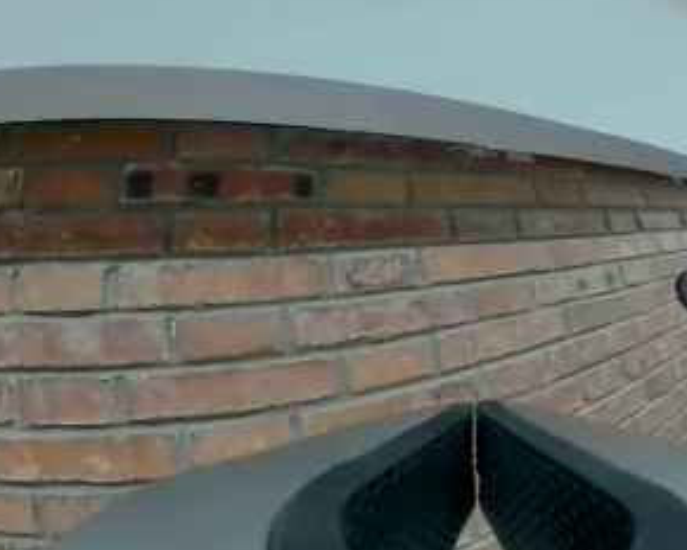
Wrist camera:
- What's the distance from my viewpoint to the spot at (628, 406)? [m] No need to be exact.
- 0.48m
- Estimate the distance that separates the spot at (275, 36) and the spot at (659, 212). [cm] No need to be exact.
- 87cm
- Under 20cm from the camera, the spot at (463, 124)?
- no
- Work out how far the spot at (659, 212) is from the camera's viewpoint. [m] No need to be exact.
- 0.61m
